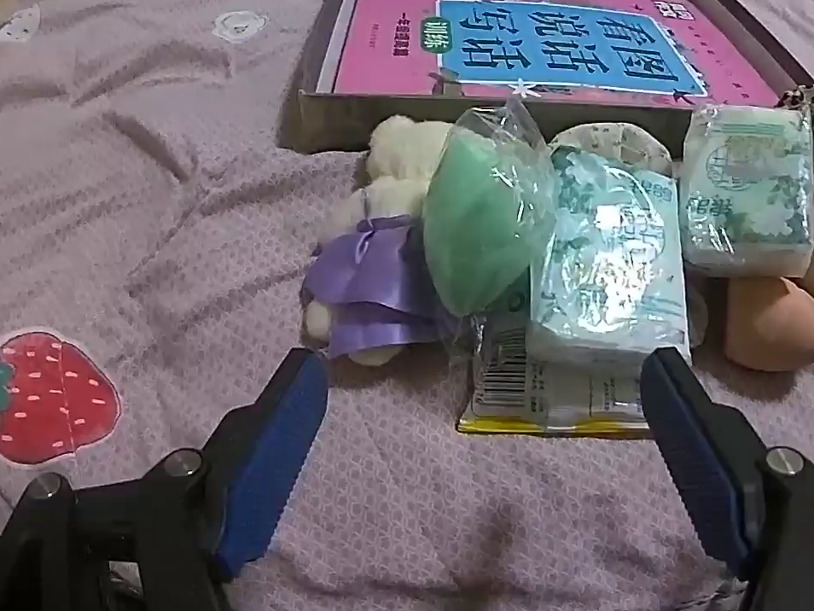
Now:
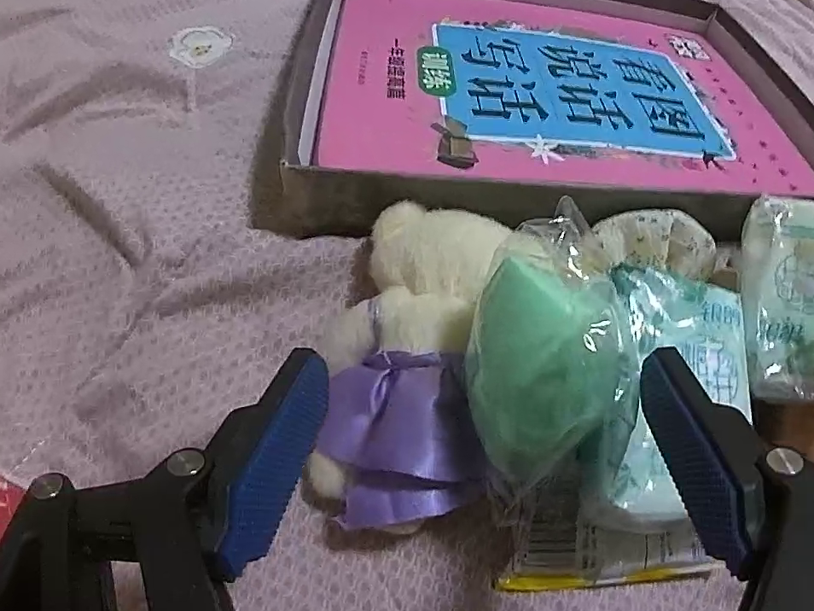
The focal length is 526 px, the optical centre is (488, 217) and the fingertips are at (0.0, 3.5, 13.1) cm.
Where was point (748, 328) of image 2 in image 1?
[681, 205]
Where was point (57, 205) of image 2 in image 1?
[122, 143]
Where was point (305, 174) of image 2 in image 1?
[318, 100]
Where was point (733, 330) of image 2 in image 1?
[663, 203]
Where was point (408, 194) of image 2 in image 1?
[399, 111]
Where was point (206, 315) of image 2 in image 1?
[238, 212]
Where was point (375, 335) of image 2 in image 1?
[365, 211]
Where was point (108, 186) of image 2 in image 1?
[164, 124]
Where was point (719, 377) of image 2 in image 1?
[646, 236]
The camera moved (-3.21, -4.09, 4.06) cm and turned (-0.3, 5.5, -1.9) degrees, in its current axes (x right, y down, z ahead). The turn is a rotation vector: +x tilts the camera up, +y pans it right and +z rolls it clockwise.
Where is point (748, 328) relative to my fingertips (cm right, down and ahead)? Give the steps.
In image 1: (681, 205)
Lens distortion: too large to triangulate
Depth ≈ 15.8 cm
Right of the camera ≈ 8.7 cm
Down from the camera ≈ 3.7 cm
Offset = (right, down, depth) - fingertips = (8.7, 3.7, 15.8) - (0.0, 3.5, 13.1) = (8.7, 0.2, 2.7) cm
Would closing now pinch that exact spot? no
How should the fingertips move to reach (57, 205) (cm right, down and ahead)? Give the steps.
In image 1: (122, 143)
Lens distortion: too large to triangulate
Depth ≈ 15.9 cm
Right of the camera ≈ -17.4 cm
Down from the camera ≈ -0.5 cm
Offset = (right, down, depth) - fingertips = (-17.4, -0.5, 15.9) - (0.0, 3.5, 13.1) = (-17.4, -4.0, 2.8) cm
Would closing now pinch that exact spot? no
